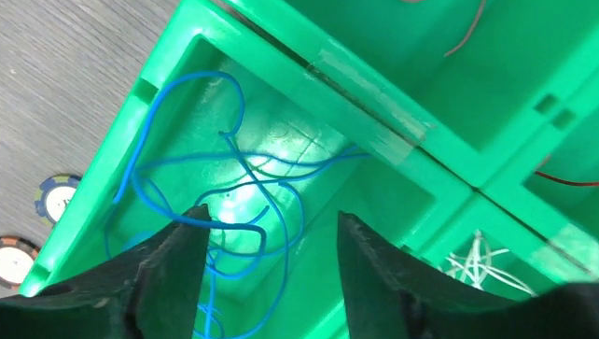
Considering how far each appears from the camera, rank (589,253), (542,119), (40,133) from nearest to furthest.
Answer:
(542,119) < (589,253) < (40,133)

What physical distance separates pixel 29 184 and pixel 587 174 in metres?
0.318

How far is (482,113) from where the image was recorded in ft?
0.502

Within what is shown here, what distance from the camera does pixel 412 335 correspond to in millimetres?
69

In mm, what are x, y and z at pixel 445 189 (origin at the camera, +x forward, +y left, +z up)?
(147, -52, -7)

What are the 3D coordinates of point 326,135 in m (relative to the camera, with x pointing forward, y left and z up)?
(0.220, -0.014, 0.018)

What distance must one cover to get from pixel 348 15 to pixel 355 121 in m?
0.083

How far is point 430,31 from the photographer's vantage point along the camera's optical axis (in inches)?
7.82

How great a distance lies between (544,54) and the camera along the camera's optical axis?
0.142 meters

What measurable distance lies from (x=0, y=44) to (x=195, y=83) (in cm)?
9.9

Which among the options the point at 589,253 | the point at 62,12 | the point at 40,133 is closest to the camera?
the point at 589,253

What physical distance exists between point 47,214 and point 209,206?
9.7cm

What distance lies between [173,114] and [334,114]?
0.333ft

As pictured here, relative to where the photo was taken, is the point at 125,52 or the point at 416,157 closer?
the point at 416,157

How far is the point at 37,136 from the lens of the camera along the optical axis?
0.213m

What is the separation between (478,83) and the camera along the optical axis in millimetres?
167

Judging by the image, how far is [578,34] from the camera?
133 millimetres

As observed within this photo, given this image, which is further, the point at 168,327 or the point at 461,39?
the point at 461,39

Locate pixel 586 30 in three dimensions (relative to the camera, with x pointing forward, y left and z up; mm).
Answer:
(131, -90, 44)

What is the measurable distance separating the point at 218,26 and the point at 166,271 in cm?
7.3

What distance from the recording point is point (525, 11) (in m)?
0.166

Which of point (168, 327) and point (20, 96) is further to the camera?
point (20, 96)

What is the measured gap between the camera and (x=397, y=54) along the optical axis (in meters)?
0.202
